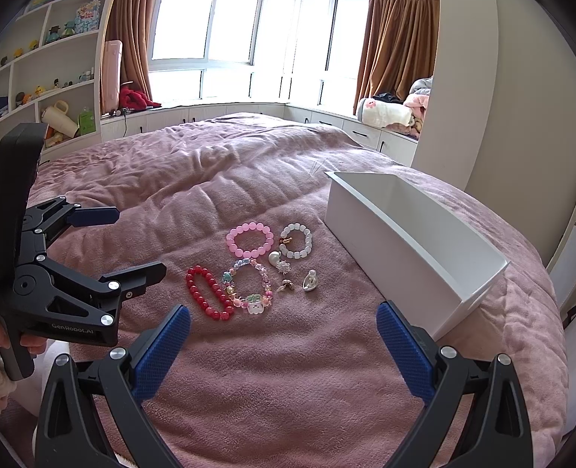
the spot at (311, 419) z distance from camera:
6.2 inches
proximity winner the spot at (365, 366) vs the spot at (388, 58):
The spot at (365, 366)
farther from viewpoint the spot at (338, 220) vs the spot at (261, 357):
The spot at (338, 220)
